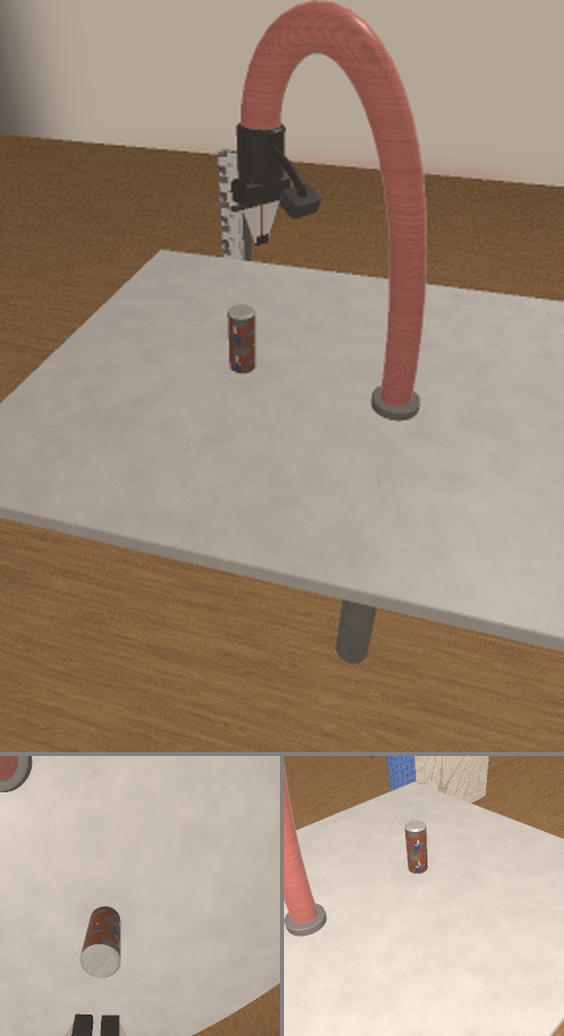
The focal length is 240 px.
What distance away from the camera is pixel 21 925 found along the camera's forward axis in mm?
415

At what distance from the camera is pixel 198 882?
41.5 cm

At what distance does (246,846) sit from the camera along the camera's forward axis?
0.40 m

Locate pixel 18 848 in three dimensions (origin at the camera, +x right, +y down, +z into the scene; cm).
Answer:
(-20.1, -8.2, 36.8)

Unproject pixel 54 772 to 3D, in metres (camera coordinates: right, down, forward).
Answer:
(-0.128, -0.196, 0.334)

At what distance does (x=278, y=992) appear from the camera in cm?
173.0

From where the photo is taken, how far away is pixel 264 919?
1.485 ft

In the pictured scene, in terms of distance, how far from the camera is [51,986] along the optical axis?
0.47 metres

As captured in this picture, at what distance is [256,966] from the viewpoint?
492 mm

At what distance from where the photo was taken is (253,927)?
17.96 inches

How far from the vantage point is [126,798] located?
1.178ft
